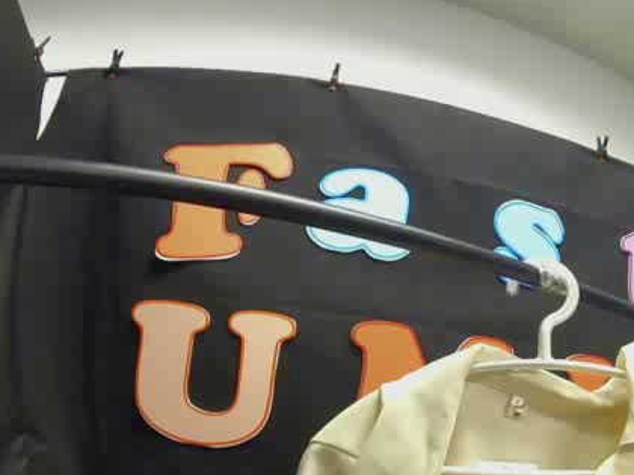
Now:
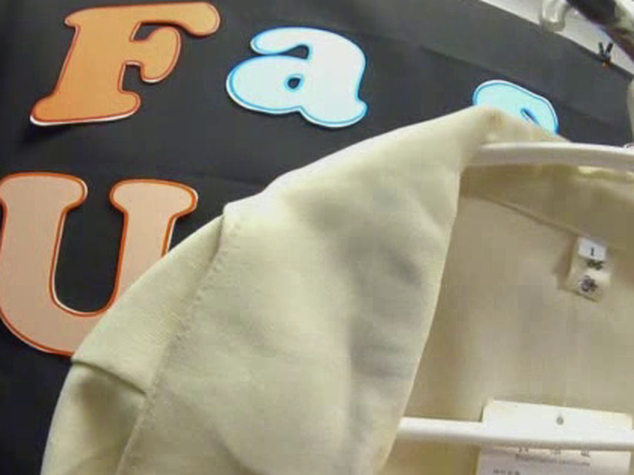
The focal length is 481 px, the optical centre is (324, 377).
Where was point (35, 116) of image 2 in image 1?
[159, 252]
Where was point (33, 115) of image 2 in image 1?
[157, 250]
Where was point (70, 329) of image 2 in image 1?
[202, 426]
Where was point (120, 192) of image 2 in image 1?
[236, 320]
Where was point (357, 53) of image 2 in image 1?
[402, 191]
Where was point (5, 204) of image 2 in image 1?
[140, 324]
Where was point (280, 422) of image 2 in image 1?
[422, 471]
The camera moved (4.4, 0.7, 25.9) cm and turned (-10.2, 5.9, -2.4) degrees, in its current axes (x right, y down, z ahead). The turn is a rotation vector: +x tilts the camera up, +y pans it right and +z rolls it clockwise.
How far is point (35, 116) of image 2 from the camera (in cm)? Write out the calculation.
Match in image 1: (159, 252)
Lens distortion: too large to triangulate
Depth ≈ 57.2 cm
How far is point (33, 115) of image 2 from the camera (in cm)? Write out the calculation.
Match in image 1: (157, 250)
Lens distortion: too large to triangulate
Depth ≈ 57.1 cm
